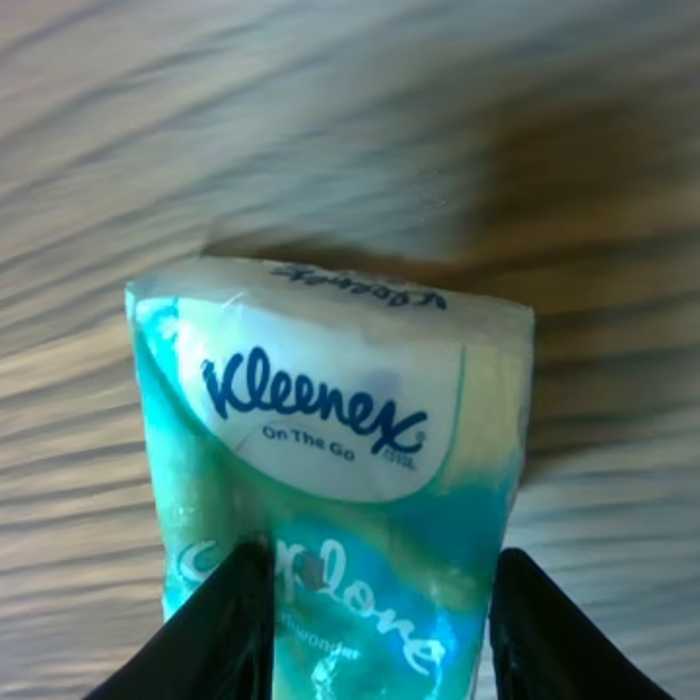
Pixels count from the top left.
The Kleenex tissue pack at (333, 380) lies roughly 3.5 cm from the fingertips.
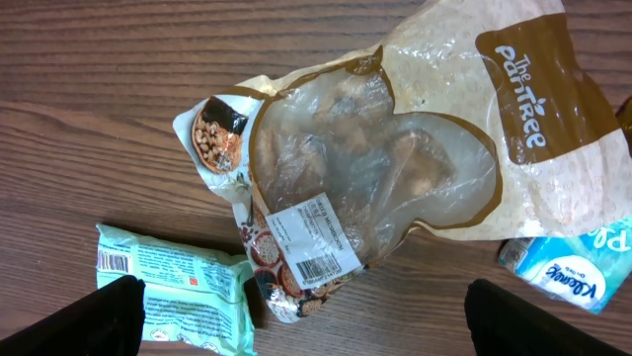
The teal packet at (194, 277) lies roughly 13.7 cm from the fingertips.
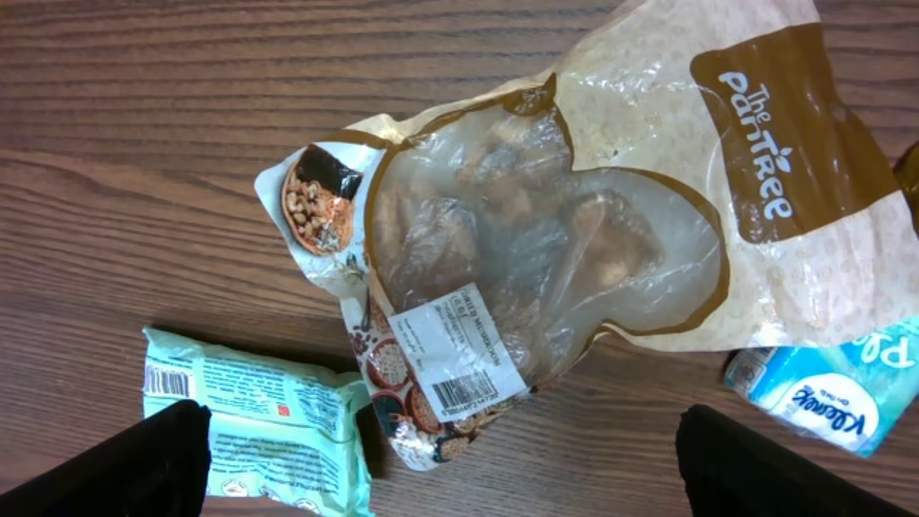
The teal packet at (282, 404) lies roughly 13.9 cm from the fingertips.
